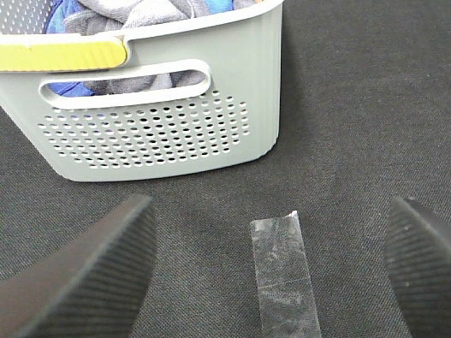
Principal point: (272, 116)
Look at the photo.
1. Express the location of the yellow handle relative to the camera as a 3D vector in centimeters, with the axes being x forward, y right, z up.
(27.2, -14.2, 4.0)
